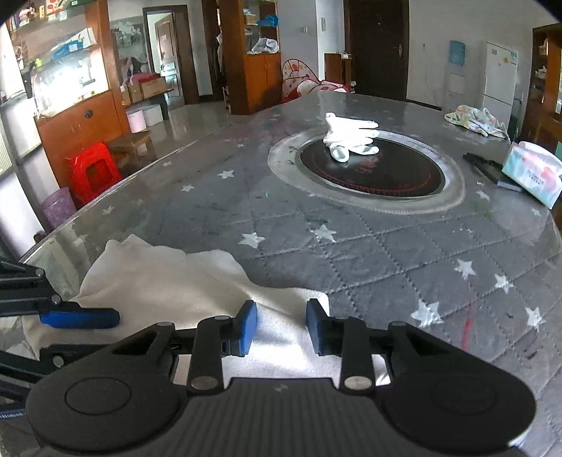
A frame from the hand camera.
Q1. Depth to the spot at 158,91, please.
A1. roughly 310.8 cm

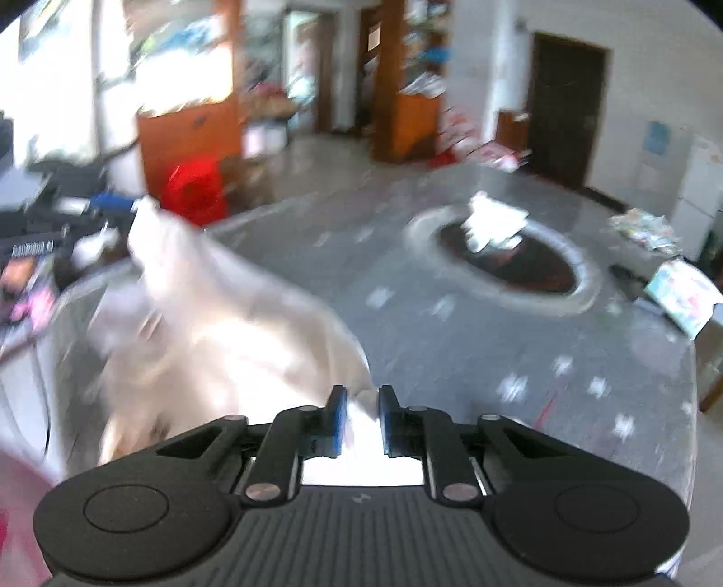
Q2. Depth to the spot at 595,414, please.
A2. roughly 24.4 cm

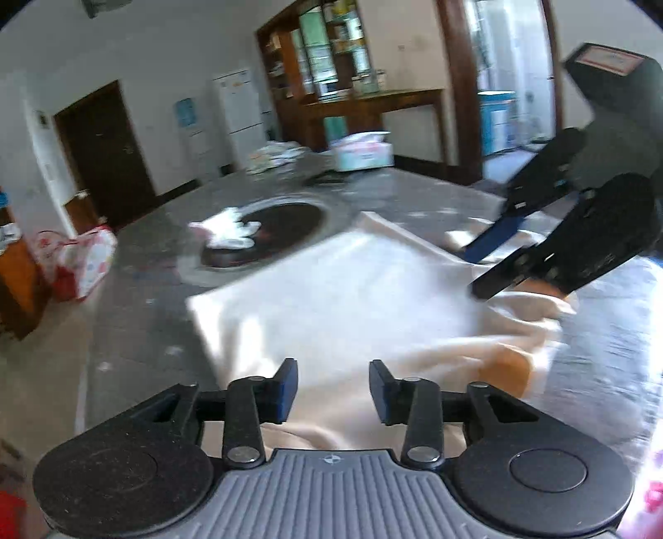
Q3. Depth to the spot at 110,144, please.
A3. roughly 298.9 cm

